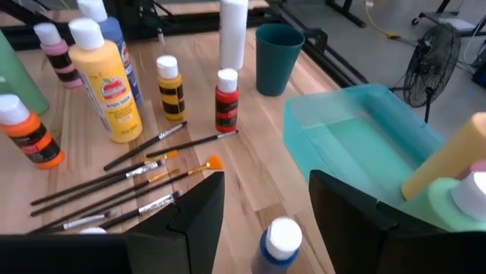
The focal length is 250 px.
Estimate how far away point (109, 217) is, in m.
0.284
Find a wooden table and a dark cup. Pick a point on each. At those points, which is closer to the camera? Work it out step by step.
Wooden table: at (250, 171), depth ~ 34.6 cm
Dark cup: at (275, 58), depth ~ 39.5 cm
Depths: 34.6 < 39.5
Closer to the camera: wooden table
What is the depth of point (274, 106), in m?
0.447
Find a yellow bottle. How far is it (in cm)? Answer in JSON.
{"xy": [110, 87], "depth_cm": 28.8}
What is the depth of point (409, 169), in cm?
37.4
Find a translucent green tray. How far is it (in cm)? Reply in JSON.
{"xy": [357, 144], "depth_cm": 40.0}
